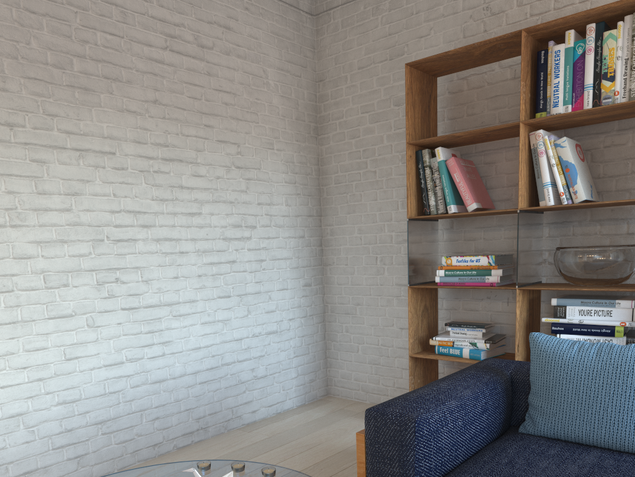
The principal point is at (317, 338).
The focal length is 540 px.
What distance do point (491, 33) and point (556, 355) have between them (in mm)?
2113

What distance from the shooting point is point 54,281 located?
2.67 metres

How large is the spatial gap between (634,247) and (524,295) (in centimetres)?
55

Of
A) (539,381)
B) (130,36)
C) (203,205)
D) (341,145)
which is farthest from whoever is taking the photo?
(341,145)

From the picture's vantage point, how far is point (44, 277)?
2.63 m

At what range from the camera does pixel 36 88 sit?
253cm

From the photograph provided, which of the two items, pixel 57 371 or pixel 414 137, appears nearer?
pixel 57 371

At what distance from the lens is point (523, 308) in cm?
290

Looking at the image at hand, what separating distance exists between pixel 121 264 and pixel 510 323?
7.51 feet

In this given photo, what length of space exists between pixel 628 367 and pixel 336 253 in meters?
2.52

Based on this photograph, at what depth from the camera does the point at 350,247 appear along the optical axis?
401cm

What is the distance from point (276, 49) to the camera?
3650 mm

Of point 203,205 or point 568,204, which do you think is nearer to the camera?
point 568,204

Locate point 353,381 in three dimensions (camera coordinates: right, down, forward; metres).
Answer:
(0.28, 0.33, 4.18)

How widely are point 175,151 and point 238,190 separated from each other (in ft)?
1.65

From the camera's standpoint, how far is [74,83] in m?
2.66

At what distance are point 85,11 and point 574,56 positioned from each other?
2388mm

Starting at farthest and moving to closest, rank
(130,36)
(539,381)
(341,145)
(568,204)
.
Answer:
(341,145) → (130,36) → (568,204) → (539,381)

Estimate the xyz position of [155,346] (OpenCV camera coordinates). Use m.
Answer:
(-0.93, 0.04, 3.13)

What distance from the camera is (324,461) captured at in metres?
3.02

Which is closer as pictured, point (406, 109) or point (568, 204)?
point (568, 204)

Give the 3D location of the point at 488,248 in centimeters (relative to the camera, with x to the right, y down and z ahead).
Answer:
(105, -56, 332)

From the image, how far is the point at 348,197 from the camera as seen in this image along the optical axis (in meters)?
3.95
